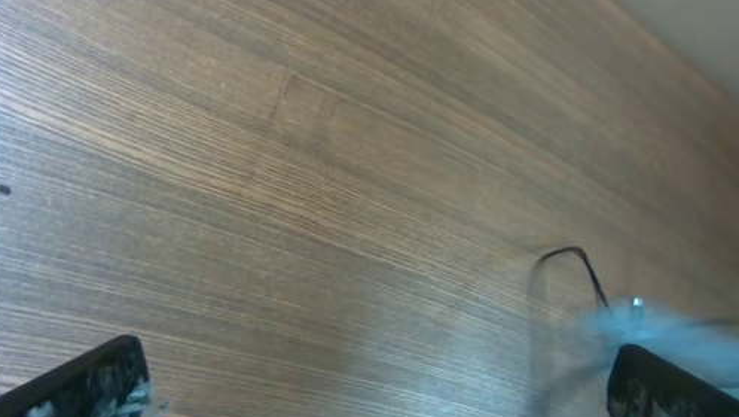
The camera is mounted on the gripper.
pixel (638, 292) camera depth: 19 in
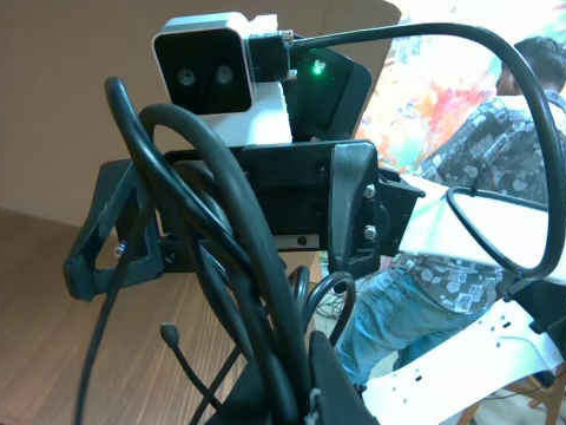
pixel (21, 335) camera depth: 23 in
